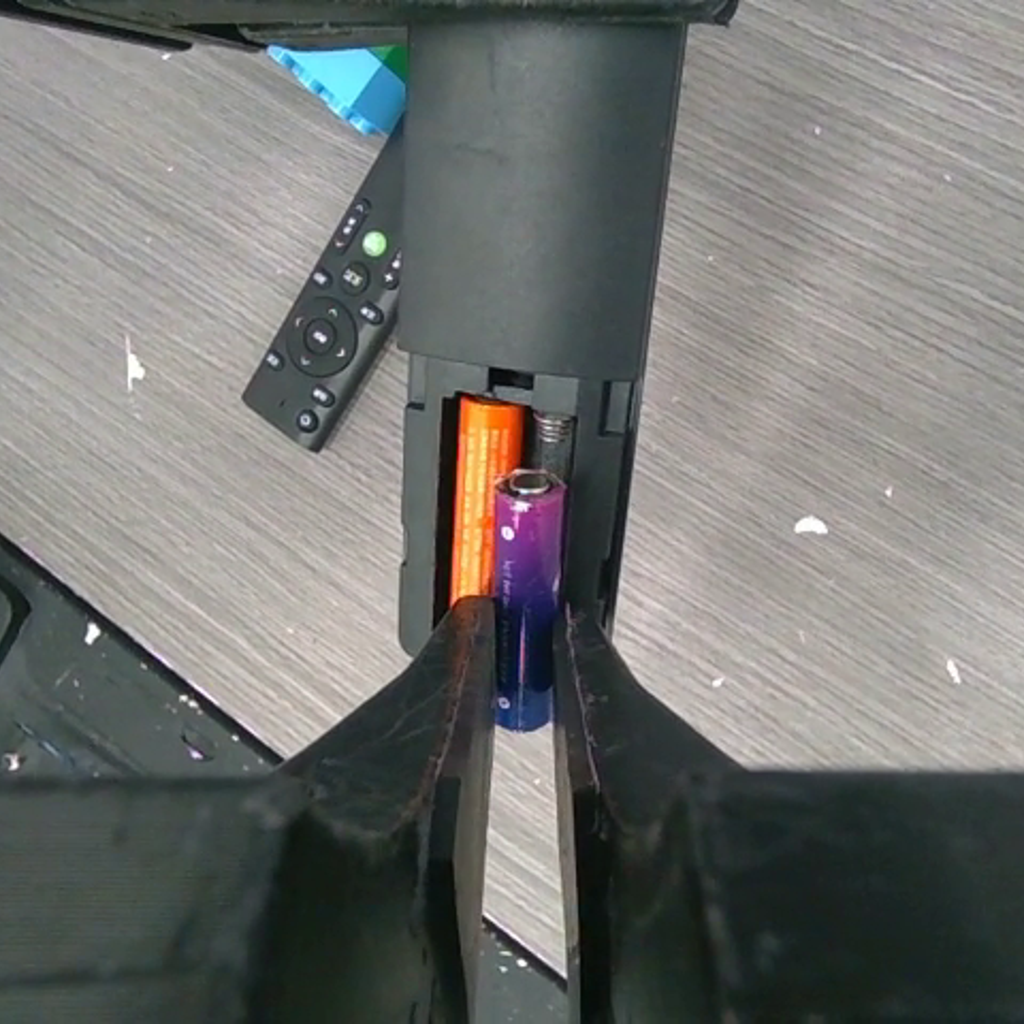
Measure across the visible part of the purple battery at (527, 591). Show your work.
Real size: about 4.1 cm
Edges: (524, 730), (530, 470)
Size in the image = sqrt((530 - 524)^2 + (730 - 470)^2) = 260 px
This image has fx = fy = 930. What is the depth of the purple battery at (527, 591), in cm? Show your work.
Depth = focal length * real size / size in the image = 930 * 4.1 / 260 = 14.7 cm
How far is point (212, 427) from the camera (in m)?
0.377
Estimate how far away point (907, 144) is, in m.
0.297
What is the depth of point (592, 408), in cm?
13.9
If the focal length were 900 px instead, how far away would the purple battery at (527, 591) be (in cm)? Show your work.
Depth = focal length * real size / size in the image = 900 * 4.1 / 260 = 14.2 cm
